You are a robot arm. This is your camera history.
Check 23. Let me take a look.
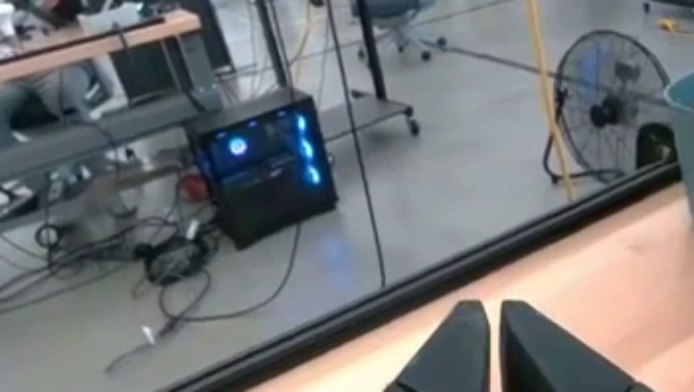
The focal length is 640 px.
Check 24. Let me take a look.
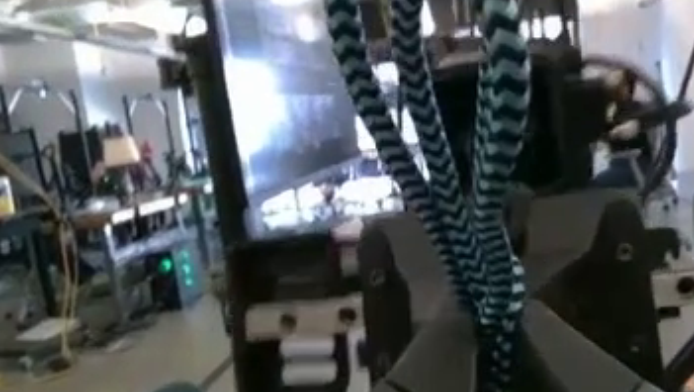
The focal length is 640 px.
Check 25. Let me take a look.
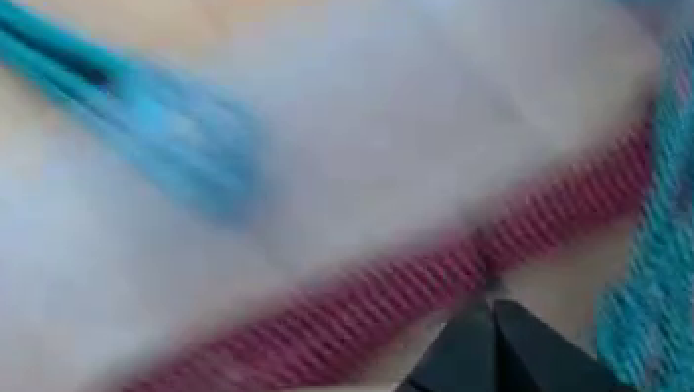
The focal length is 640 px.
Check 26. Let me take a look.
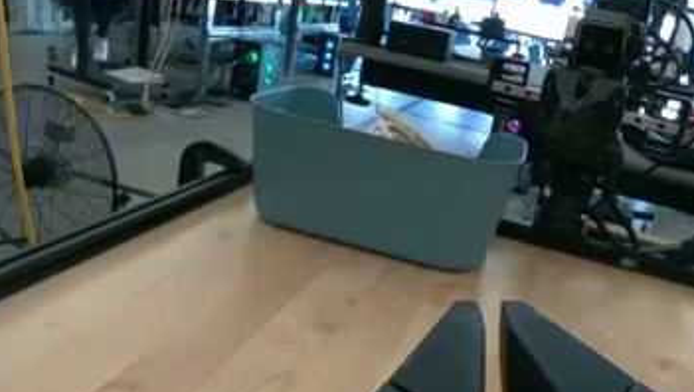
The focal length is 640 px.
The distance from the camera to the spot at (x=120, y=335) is 0.44 metres.
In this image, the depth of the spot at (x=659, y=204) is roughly 0.96 metres.
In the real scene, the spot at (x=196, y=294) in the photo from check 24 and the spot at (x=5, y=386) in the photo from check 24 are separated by 1.65 metres, point to point.
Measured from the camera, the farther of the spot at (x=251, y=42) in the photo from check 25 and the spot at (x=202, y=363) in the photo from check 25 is the spot at (x=251, y=42) in the photo from check 25.
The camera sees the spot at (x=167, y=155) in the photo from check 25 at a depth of 0.14 metres.
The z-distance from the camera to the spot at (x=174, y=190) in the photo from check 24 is 5.55 metres.
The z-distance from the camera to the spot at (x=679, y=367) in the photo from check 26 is 0.50 metres.
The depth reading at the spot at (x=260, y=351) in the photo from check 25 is 0.14 metres.
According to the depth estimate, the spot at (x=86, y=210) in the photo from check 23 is 3.22 metres from the camera.
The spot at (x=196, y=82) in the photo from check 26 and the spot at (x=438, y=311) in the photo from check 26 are 4.78 metres apart.
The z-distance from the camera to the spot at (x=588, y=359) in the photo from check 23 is 0.08 metres.
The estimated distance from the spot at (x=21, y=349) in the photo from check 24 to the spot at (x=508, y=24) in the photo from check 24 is 5.25 metres.
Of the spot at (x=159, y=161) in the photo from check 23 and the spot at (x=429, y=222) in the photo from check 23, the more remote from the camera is the spot at (x=159, y=161) in the photo from check 23.
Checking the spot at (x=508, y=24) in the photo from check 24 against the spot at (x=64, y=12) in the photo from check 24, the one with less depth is the spot at (x=508, y=24) in the photo from check 24.
